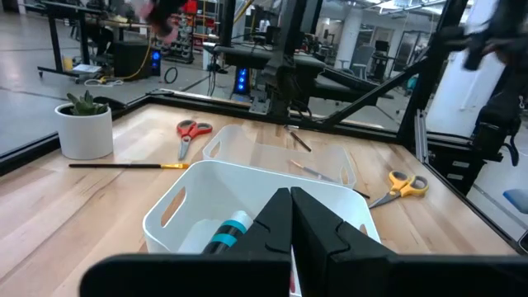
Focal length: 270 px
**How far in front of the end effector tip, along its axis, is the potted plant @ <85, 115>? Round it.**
Around 12 in.

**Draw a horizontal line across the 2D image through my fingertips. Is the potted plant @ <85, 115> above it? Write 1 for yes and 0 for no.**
1.

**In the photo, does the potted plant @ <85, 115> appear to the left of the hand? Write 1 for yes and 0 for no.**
1

